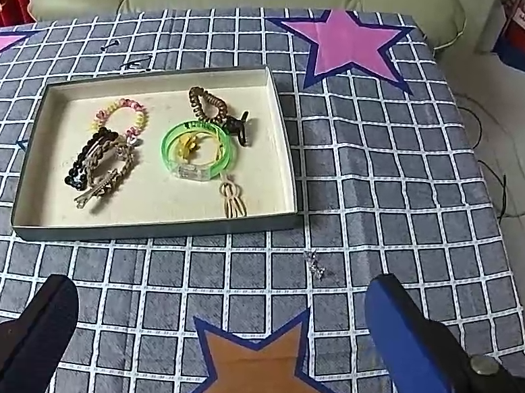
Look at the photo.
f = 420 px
[request] To pick up the shallow cream-lined tray at pixel (x=150, y=204), how wide is it across (cm)? Just the number.
[reply] 30.4
[request] From where this photo was taken, how far away is the shallow cream-lined tray at pixel (x=150, y=204) (cm)? Just the number.
[reply] 43.1
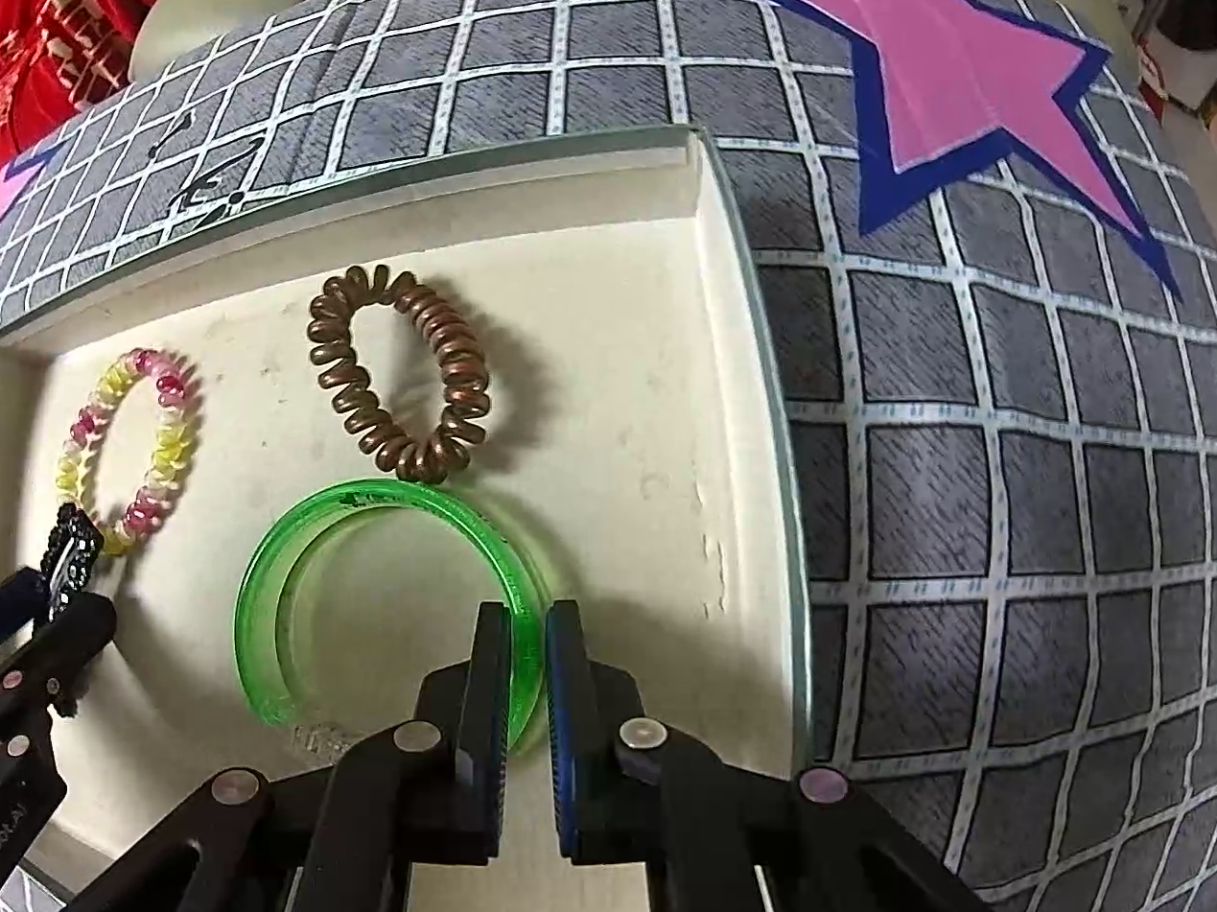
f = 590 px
[request] To pick up the brown coil at pixel (x=396, y=453), how wide is it across (cm)? Just the number.
[reply] 3.8
[request] From where this photo was taken, how far away is the tray at pixel (x=636, y=461) (cm)? Just the number.
[reply] 13.5
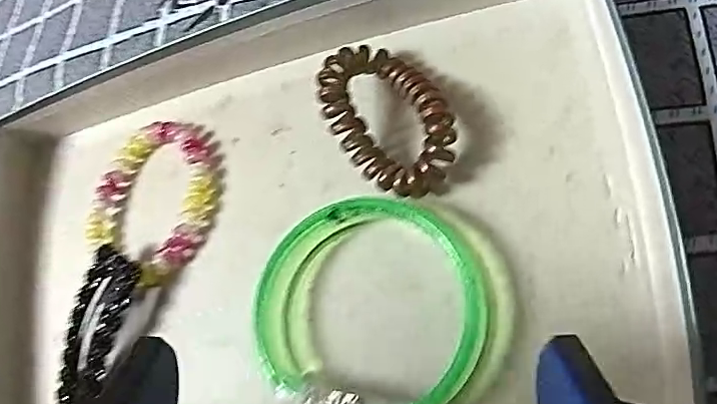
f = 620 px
[request] From where this photo was taken, how far away is the brown coil at pixel (x=424, y=176) (cm)? Just the number.
[reply] 19.8
